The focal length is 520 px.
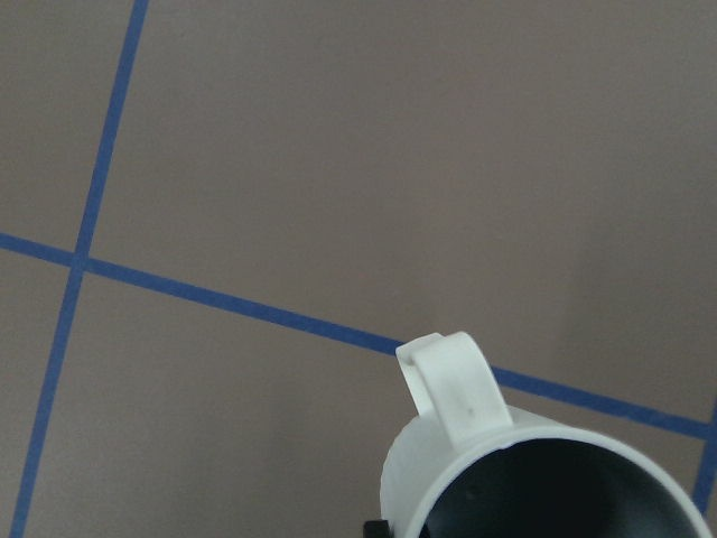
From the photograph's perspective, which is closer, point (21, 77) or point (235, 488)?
point (235, 488)

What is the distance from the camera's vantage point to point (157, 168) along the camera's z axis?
341 mm

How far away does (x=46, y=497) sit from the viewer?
1.141ft

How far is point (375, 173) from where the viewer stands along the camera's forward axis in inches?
12.69

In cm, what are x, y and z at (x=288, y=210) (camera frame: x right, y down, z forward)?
(-4.5, -3.9, 32.9)

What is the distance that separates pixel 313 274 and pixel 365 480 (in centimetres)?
13.1

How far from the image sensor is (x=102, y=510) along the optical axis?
34.3 centimetres

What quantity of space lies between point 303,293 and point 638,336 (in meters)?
0.200

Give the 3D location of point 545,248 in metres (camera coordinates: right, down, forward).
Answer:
(0.110, -0.014, 0.308)

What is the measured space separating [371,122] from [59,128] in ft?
0.691

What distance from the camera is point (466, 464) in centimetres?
15.4

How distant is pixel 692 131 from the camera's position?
11.74 inches

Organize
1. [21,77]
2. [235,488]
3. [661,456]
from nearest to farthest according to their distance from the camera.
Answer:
[661,456], [235,488], [21,77]

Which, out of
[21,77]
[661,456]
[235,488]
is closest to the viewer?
[661,456]

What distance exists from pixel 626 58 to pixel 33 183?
1.265 ft

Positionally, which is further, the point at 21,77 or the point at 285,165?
the point at 21,77

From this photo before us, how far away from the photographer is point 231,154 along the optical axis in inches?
13.17

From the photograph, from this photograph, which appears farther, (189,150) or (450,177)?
(189,150)

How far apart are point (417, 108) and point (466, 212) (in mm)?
71

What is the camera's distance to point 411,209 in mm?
319

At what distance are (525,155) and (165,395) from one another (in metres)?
0.272

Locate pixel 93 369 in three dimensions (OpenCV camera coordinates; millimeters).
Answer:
(-176, 64, 345)

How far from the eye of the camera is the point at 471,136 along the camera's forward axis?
0.315 m
